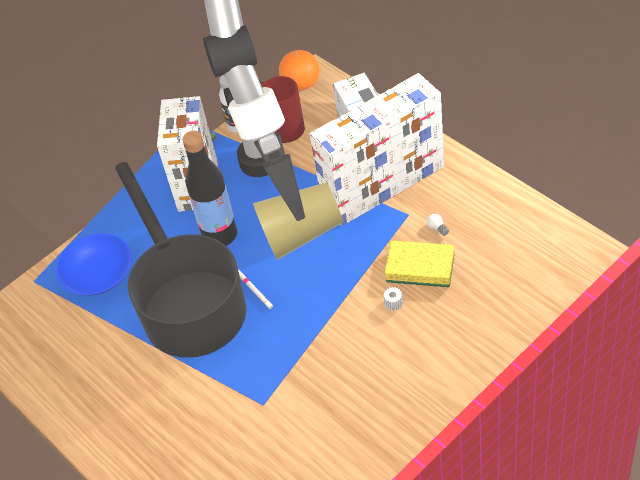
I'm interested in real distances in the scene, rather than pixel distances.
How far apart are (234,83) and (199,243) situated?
0.338 metres

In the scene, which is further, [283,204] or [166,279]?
[166,279]

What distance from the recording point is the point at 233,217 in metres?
1.932

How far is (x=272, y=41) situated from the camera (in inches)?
131.41

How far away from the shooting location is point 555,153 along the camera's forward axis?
295.4 cm

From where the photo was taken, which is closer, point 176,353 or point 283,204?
point 283,204

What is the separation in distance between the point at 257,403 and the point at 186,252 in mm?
281

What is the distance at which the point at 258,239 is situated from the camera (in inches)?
76.60

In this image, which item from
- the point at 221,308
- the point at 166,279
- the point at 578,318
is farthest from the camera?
the point at 166,279

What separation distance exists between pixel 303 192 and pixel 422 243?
0.876 ft

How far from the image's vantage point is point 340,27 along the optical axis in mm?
3342

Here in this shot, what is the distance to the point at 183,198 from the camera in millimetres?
1977

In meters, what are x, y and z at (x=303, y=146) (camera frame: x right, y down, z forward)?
(-0.029, -0.164, 2.068)

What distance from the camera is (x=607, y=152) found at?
115.62 inches

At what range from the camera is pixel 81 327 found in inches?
73.83

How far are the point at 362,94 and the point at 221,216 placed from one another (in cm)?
33.9

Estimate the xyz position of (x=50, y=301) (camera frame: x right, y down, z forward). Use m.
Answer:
(-0.438, 0.100, 1.916)
